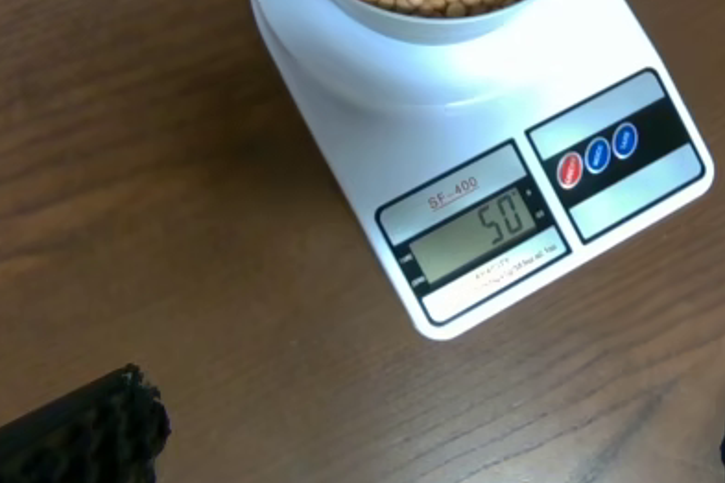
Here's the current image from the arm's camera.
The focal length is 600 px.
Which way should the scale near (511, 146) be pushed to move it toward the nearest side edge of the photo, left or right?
right
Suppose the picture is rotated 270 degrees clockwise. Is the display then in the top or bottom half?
top
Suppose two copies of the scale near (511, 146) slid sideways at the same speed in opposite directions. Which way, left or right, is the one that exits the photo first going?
right
